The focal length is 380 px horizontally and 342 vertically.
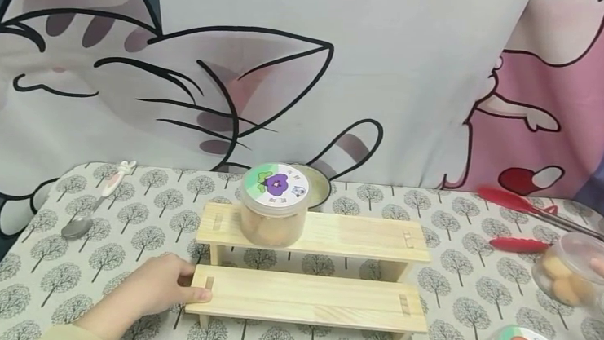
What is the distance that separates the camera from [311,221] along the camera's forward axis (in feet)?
1.708

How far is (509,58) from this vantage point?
1.893 feet

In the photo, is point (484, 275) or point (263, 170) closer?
point (263, 170)

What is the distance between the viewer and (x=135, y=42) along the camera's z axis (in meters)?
0.528

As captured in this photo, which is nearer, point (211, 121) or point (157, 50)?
point (157, 50)

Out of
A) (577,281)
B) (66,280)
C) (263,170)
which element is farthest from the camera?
(577,281)

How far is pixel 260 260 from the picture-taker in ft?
1.972

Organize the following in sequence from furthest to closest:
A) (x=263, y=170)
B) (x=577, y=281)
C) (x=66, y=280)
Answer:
(x=577, y=281) → (x=66, y=280) → (x=263, y=170)

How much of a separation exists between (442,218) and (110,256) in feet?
1.837

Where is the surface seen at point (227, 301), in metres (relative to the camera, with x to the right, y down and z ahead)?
(-0.093, 0.177, 0.486)

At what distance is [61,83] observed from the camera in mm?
566

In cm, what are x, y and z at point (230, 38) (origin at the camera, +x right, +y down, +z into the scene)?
(-10.3, -21.0, 52.4)

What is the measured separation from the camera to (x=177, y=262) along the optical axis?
0.463 meters

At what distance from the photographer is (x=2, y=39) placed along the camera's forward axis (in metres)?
0.482

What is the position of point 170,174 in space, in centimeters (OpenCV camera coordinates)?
(-25.1, 0.8, 71.2)

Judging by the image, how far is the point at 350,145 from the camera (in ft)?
2.268

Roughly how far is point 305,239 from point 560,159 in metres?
0.546

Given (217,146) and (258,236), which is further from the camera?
(217,146)

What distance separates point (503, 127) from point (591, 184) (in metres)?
0.220

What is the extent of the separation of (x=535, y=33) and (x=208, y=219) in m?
0.540

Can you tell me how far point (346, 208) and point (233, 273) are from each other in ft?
0.865

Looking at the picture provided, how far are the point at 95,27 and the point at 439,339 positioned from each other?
0.669 metres

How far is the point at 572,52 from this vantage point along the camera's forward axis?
55.3 cm
